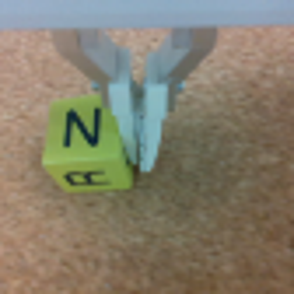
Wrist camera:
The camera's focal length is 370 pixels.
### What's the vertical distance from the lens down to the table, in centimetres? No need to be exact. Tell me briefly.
It's 17 centimeters up.

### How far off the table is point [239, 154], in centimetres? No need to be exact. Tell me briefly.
Its height is 0 centimeters.

